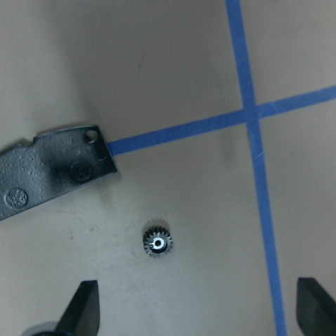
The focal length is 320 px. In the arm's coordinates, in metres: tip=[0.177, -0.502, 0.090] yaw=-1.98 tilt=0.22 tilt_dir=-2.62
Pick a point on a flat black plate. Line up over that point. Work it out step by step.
Flat black plate: pixel (43, 171)
Where the gripper would land: (165, 215)
Gap right in the picture ≈ -0.083 m
Gap up in the picture ≈ 0.043 m
Picture right, in the arm's axes = (cos(yaw), sin(yaw)) = (cos(-1.98), sin(-1.98)) = (-0.398, -0.917)
Picture up, in the arm's axes = (-sin(yaw), cos(yaw)) = (0.917, -0.398)
Move = gap right × picture right + gap up × picture up = -0.083 × (-0.398, -0.917) + 0.043 × (0.917, -0.398) = (0.072, 0.059) m
Goal = tip + move = (0.177, -0.502) + (0.072, 0.059) = (0.249, -0.443) m
Distance to move = √(0.072² + 0.059²) = 0.093 m
Already lined up (within 0.02 m)? 0.093 ≥ 0.02, so no
